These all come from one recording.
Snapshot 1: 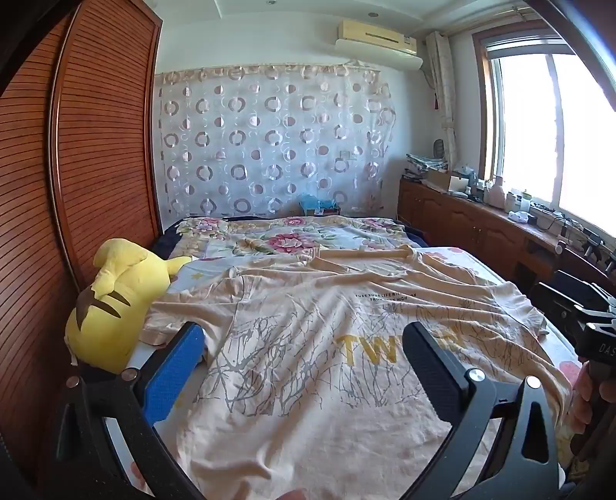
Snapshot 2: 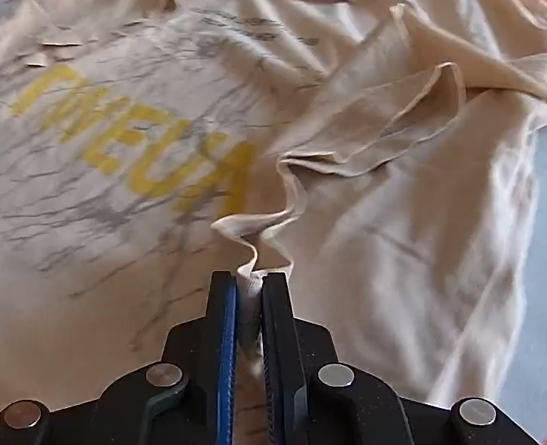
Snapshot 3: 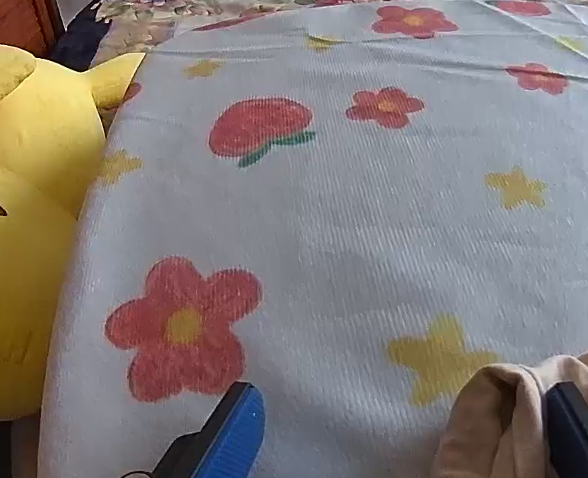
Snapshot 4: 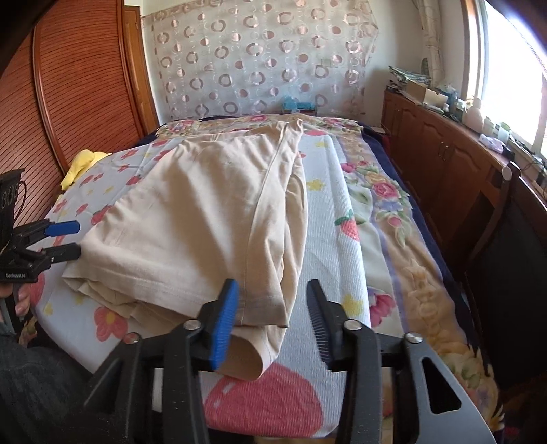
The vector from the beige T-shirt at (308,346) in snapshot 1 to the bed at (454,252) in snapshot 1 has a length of 18 inches.
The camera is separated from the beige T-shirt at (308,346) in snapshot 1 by 11 inches.
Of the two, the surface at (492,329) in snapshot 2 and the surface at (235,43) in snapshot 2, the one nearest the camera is the surface at (492,329) in snapshot 2.
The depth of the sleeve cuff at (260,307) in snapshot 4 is 4 inches.
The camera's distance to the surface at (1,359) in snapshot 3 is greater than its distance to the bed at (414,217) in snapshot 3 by 5 inches.
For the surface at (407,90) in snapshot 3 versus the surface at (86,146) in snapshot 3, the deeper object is the surface at (86,146) in snapshot 3.
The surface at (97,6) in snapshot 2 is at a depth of 12 inches.
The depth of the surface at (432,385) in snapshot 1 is 3 inches.
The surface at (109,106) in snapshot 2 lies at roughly 9 inches from the camera.
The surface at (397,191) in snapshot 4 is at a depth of 26 inches.
